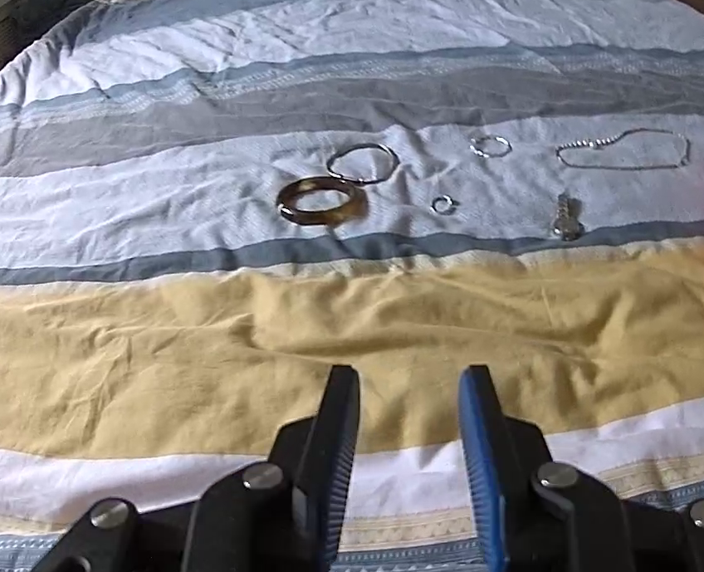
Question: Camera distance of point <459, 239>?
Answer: 41.2 cm

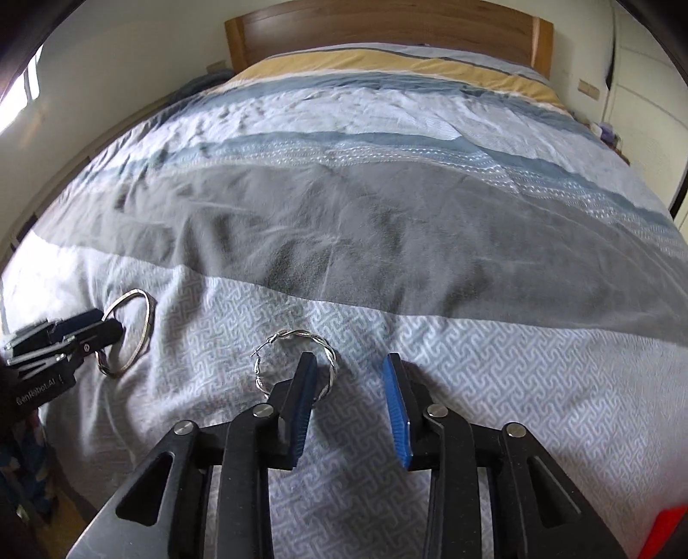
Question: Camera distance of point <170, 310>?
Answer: 13.6 cm

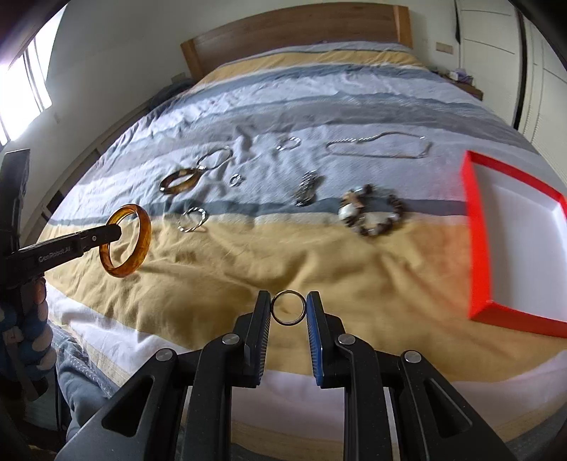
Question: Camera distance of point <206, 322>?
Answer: 17.1 cm

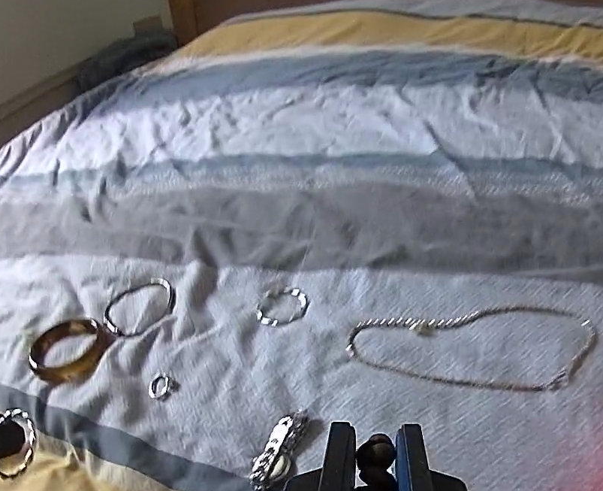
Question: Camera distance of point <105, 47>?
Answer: 197.1 cm

